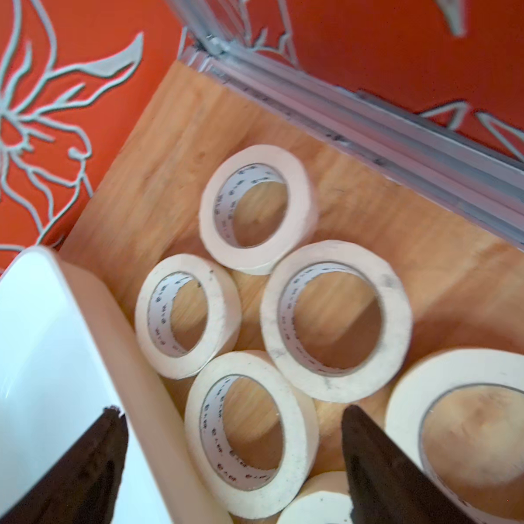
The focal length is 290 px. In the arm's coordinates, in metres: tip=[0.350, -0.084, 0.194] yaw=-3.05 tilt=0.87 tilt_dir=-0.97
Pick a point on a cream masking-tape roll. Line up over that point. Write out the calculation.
Cream masking-tape roll: pixel (253, 492)
Going straight down, the gripper lands at: (332, 379)
Error right in the image ≈ -0.067 m
Error up in the image ≈ -0.081 m
Image right, in the arm's axes = (cos(yaw), sin(yaw)) = (cos(-3.05), sin(-3.05)) = (-0.996, -0.091)
Image up, in the arm's axes = (-sin(yaw), cos(yaw)) = (0.091, -0.996)
Move = error right × image right + error up × image up = -0.067 × (-0.996, -0.091) + (-0.081) × (0.091, -0.996) = (0.059, 0.087) m
Target = tip + move = (0.350, -0.084) + (0.059, 0.087) = (0.409, 0.003) m
Distance to move = √(0.059² + 0.087²) = 0.105 m
Lined up already (within 0.02 m)? 0.105 ≥ 0.02, so no
